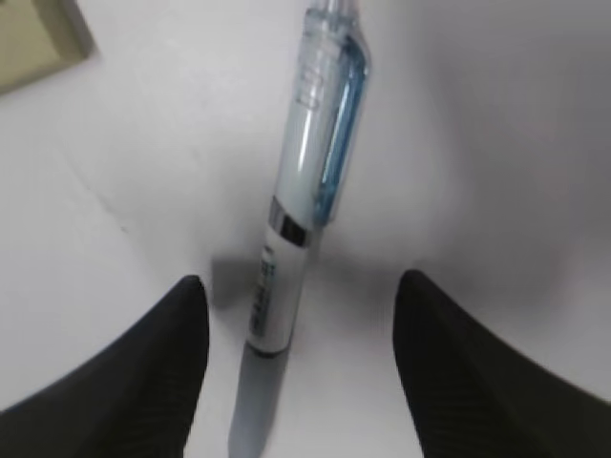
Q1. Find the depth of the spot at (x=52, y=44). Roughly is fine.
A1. Approximately 10 centimetres.

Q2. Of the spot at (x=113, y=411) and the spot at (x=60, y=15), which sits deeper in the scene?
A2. The spot at (x=60, y=15).

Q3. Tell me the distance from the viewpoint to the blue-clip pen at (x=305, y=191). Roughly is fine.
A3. Approximately 11 centimetres.

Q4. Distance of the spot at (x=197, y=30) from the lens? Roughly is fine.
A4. Approximately 10 centimetres.

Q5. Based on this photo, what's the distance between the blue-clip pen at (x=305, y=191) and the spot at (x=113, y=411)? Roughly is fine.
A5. Approximately 6 centimetres.

